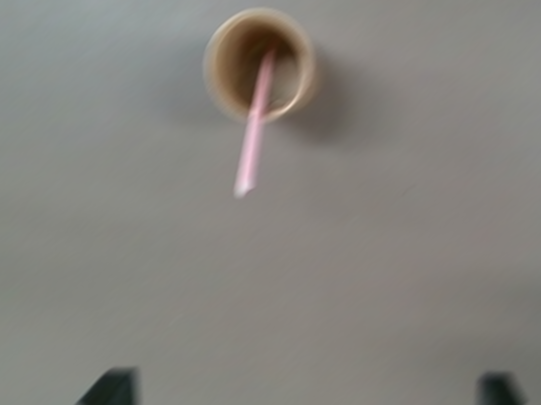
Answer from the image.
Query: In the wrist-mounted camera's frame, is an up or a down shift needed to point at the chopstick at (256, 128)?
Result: up
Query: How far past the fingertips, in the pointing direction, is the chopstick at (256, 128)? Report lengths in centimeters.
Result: 29.7 centimetres
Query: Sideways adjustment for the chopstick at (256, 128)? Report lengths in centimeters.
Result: left by 6.1 centimetres
